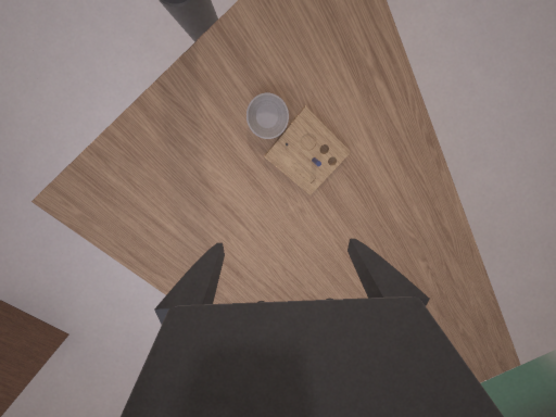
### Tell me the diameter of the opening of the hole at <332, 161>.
Roughly 2 cm

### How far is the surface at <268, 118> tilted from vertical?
Roughly 90 deg

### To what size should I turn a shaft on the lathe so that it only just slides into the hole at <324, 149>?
Roughly 2 cm

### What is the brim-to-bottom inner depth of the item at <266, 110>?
Roughly 3 cm

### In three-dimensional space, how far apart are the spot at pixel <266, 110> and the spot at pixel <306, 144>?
Roughly 12 cm

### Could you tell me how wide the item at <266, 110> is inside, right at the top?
Roughly 8 cm

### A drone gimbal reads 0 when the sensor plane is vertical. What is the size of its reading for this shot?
Roughly 65 deg

